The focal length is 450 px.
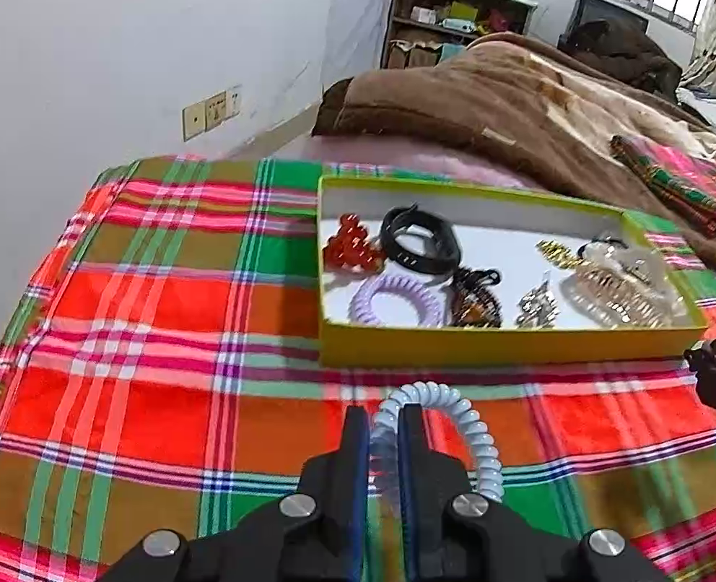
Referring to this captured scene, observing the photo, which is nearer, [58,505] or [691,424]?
[58,505]

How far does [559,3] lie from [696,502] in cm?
265.9

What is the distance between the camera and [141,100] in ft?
2.79

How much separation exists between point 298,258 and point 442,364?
12.1cm

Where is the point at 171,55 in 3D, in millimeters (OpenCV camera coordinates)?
(-443, -551, 872)

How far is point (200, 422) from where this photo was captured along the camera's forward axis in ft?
0.63

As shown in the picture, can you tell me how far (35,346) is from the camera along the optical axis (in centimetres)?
20.5

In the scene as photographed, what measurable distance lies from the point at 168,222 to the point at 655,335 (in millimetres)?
347

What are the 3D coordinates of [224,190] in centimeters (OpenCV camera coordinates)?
(-10.9, -8.1, 34.2)

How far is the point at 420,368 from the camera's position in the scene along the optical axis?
23.4 cm

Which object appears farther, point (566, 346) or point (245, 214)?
point (245, 214)

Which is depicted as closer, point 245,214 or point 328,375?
point 328,375

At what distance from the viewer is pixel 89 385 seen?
195 mm

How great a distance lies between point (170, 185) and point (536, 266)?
0.30 meters

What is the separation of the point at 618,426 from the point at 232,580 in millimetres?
238

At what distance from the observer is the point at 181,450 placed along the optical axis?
181mm

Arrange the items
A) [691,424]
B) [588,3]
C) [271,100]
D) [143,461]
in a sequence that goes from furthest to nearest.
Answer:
[588,3] → [271,100] → [691,424] → [143,461]

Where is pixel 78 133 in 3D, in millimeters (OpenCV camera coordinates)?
(-559, -315, 716)

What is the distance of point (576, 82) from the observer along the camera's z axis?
94.3 cm

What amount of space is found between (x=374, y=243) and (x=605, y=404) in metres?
0.19

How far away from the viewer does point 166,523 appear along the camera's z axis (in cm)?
15.5

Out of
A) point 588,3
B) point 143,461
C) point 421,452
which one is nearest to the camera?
point 421,452

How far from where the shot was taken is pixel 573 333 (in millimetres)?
227
